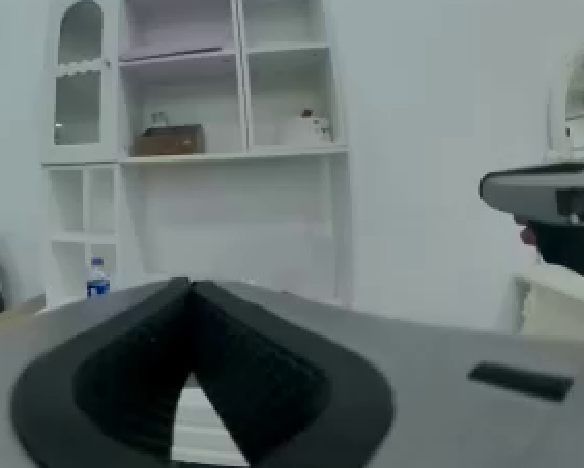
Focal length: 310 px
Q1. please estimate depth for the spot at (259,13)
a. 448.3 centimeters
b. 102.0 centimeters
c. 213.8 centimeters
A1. b

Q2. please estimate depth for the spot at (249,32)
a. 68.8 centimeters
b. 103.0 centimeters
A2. b

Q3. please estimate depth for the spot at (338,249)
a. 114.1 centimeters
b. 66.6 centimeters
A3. a

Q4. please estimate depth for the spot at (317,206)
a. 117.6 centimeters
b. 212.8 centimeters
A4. a

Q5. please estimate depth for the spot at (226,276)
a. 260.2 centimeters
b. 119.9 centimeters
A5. b

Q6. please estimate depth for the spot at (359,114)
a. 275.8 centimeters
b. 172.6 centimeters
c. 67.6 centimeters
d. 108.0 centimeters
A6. d

